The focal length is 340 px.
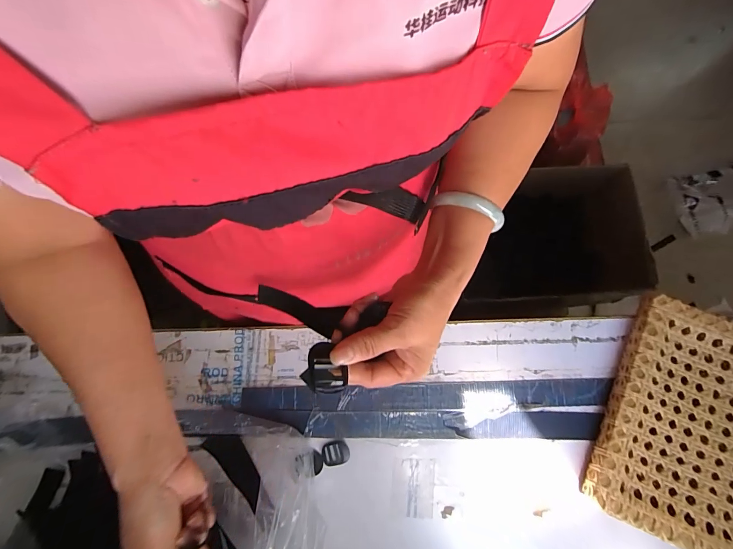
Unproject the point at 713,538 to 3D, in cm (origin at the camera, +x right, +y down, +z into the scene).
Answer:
(45.3, 34.5, 44.3)

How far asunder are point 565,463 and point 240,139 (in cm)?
58.4

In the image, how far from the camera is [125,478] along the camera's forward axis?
0.930 ft

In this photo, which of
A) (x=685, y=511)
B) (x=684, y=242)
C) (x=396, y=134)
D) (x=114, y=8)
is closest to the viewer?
(x=114, y=8)

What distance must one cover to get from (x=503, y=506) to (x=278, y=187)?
0.531 meters

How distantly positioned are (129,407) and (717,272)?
5.885ft

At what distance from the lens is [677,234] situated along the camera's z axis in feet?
4.438

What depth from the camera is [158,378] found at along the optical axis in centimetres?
32.2

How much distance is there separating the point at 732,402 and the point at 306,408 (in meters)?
0.610

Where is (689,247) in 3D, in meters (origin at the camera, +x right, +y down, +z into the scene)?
(1.244, -0.105, 1.307)

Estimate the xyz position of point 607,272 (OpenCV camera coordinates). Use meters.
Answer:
(0.655, -0.006, 0.920)

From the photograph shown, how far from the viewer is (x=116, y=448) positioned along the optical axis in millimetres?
287

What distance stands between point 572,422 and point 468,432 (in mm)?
155

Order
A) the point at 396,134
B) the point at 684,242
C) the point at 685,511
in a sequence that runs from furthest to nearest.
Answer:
the point at 684,242 → the point at 685,511 → the point at 396,134

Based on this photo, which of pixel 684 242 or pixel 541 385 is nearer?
pixel 541 385

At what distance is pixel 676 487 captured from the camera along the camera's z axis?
466 millimetres

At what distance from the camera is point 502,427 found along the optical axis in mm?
493

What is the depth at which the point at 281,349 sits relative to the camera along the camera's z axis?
52.1cm

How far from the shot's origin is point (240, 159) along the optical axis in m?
0.171

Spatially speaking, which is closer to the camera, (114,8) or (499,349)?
(114,8)

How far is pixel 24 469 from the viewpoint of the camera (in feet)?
1.489

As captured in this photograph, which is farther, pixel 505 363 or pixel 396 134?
pixel 505 363

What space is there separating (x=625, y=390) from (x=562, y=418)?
0.094 m
